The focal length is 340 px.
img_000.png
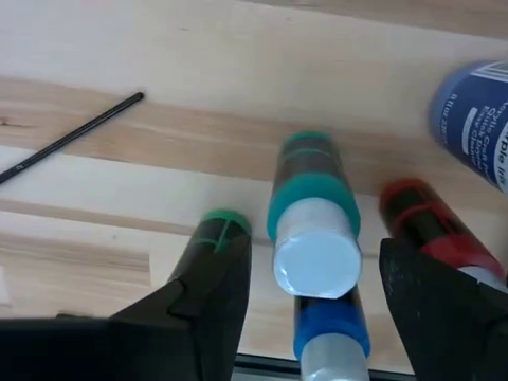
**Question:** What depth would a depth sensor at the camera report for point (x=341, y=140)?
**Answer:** Approximately 180 millimetres.

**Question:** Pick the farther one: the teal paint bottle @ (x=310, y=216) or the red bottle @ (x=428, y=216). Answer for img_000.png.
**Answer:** I think the red bottle.

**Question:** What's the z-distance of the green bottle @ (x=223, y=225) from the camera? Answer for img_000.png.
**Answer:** It's 192 millimetres away.

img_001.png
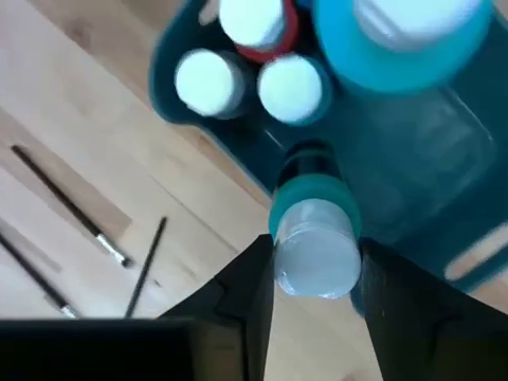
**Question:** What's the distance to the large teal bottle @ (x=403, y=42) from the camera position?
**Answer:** Its depth is about 87 millimetres.

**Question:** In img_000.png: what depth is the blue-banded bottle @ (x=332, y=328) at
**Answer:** The blue-banded bottle @ (x=332, y=328) sits about 141 millimetres away.

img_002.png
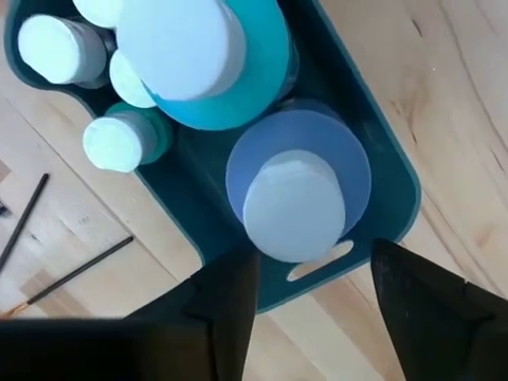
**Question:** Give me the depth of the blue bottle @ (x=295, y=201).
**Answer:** The camera is 87 millimetres from the blue bottle @ (x=295, y=201).

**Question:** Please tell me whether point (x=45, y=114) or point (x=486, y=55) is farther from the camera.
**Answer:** Point (x=45, y=114).

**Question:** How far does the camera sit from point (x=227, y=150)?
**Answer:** I'd say 257 millimetres.

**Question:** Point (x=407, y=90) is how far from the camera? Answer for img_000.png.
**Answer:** Depth: 166 millimetres.

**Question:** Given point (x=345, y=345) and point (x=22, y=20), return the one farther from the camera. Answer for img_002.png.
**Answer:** Probably point (x=345, y=345).

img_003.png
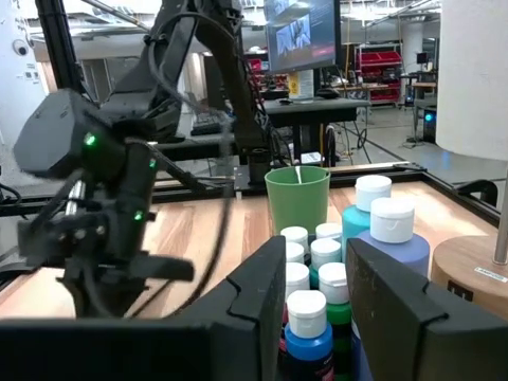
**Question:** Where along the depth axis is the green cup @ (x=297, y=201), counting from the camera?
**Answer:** That's 424 millimetres.

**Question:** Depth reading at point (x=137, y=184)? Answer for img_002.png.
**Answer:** It's 281 millimetres away.

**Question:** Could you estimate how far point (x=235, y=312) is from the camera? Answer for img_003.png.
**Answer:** The depth is 61 millimetres.

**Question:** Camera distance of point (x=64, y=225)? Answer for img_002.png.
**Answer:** The depth is 306 millimetres.

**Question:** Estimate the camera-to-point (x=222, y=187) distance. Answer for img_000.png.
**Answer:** The camera is 201 millimetres from point (x=222, y=187).

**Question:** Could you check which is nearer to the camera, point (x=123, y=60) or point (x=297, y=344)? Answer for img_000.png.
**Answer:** Looks like point (x=297, y=344).

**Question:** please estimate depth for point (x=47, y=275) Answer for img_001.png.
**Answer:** That's 340 millimetres.

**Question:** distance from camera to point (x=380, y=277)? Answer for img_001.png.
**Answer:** Around 80 millimetres.

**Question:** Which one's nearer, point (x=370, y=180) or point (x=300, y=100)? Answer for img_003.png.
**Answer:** Point (x=370, y=180) sits closer.

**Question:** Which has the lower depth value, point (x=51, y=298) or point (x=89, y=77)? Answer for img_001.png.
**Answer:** Looks like point (x=89, y=77).

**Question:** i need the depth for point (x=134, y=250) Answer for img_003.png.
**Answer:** Maybe 328 millimetres.

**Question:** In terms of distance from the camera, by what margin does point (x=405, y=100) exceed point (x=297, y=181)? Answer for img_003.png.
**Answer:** Something like 4401 millimetres.

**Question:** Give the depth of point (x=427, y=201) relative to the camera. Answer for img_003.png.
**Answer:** It's roughly 649 millimetres from the lens.

